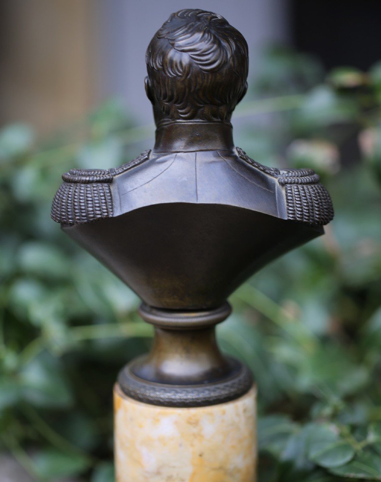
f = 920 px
Q: Planning a pinch grasp: is the bronze bust at <190, 200> narrower than the 5 cm finger gap? Yes or no?
A: no
Q: The length of the fringed epaulette at <88, 193> is what? No need to be exact. Reply in plain English.
A: Taking its longest dimension, the fringed epaulette at <88, 193> measures about 5 cm.
Q: Quick question, how long is the bronze bust at <190, 200>? No need to be exact. Reply in plain English.
A: The physical length of the bronze bust at <190, 200> comes to roughly 17 cm.
Q: Okay, and how long is the high uniform collar at <193, 136>? No need to be exact. Reply in plain English.
A: Tip to tip, the high uniform collar at <193, 136> measures about 3 cm.
Q: the fringed epaulette at <88, 193> broader than 1 cm
Yes or no?
A: yes
